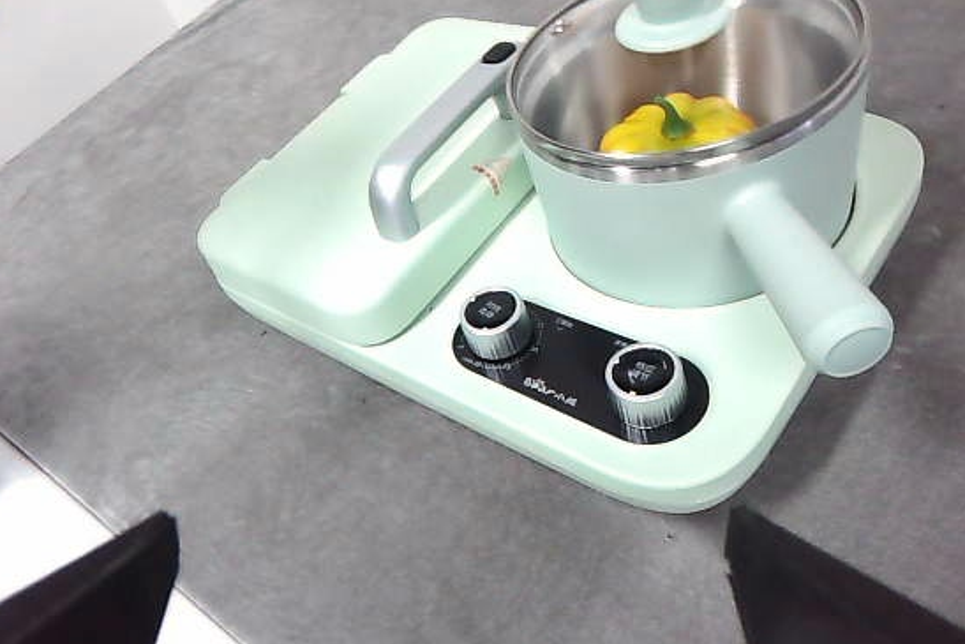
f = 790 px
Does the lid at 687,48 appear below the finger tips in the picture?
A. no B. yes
A

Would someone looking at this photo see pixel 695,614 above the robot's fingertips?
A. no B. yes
A

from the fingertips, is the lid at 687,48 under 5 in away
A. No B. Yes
A

